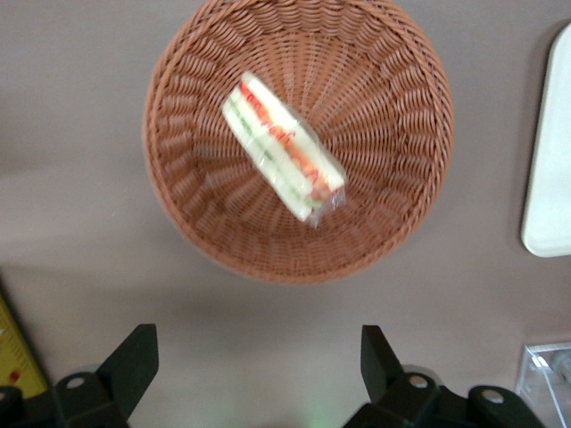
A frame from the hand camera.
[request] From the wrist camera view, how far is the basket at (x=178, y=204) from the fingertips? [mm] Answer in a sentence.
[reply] The Euclidean distance from the gripper fingertips to the basket is 226 mm.
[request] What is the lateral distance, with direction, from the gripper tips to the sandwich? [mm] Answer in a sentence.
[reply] The arm's lateral step to align the jaws with the sandwich is 9 mm to the right.
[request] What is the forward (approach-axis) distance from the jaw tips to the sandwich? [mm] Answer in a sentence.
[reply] Ignoring sideways offset, the sandwich is ahead of the fingertips along the approach axis by 135 mm.
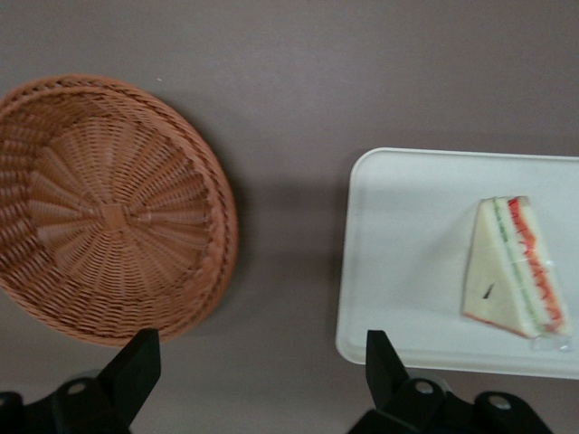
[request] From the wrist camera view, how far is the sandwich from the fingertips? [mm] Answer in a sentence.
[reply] The Euclidean distance from the gripper fingertips to the sandwich is 281 mm.
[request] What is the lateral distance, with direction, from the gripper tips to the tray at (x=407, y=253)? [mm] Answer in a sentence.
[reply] The arm's lateral step to align the jaws with the tray is 147 mm to the right.
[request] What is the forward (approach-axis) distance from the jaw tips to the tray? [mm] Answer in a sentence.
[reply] Ignoring sideways offset, the tray is ahead of the fingertips along the approach axis by 241 mm.
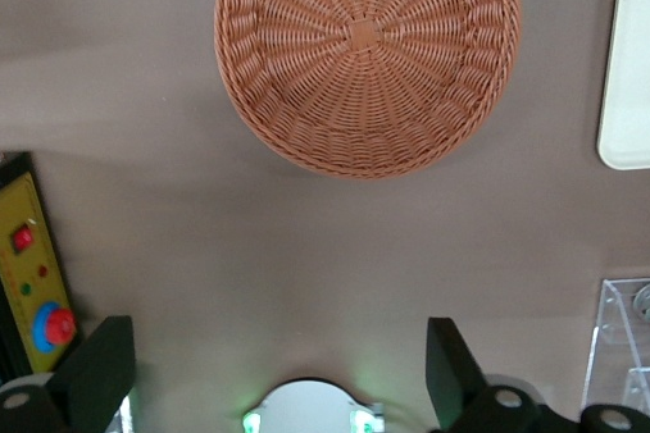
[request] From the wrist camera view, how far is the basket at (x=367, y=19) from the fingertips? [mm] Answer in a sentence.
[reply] The Euclidean distance from the gripper fingertips to the basket at (x=367, y=19) is 409 mm.
